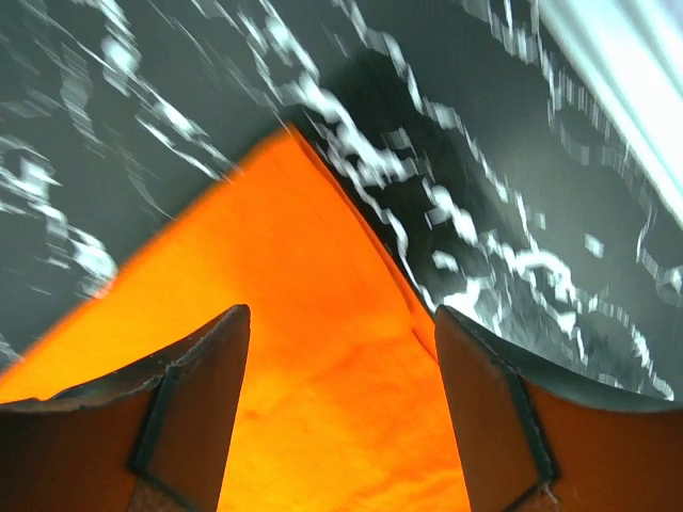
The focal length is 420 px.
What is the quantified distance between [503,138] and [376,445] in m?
0.17

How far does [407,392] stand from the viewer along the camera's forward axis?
224 mm

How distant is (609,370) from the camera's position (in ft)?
0.69

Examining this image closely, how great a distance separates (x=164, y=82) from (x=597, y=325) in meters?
0.25

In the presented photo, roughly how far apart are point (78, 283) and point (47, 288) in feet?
0.07

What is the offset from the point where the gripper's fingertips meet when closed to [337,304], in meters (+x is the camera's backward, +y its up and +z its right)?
(-0.059, -0.002, -0.002)

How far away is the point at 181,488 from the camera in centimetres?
8.7

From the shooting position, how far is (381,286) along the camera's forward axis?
0.20 metres

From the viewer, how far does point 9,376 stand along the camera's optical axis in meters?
0.25

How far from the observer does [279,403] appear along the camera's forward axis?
0.772ft

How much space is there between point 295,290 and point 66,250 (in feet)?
0.44

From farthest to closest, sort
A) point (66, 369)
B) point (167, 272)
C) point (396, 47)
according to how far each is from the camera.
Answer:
1. point (66, 369)
2. point (167, 272)
3. point (396, 47)

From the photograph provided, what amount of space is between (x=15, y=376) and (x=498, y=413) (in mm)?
289

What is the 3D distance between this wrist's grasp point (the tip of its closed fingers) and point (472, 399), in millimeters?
57

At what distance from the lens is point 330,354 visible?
223 mm

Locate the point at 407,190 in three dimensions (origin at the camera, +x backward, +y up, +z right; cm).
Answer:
(-20.3, 3.4, 3.0)

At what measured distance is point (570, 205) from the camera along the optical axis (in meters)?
0.20

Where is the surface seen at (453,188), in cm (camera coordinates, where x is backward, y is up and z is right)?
(-20.0, 3.5, 5.1)

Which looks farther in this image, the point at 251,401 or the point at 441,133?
the point at 251,401

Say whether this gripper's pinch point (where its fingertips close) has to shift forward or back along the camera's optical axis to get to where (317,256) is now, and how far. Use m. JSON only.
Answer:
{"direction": "forward", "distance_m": 0.055}

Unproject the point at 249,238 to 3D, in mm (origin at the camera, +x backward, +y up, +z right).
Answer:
(-208, 11, -48)

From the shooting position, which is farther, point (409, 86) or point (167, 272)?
point (167, 272)

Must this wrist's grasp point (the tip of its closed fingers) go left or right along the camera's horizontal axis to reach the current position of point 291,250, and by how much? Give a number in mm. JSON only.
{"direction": "left", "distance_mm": 25}

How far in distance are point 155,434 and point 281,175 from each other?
14.0cm

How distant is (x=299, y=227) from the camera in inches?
7.96

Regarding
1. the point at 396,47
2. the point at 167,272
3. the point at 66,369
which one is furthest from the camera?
the point at 66,369
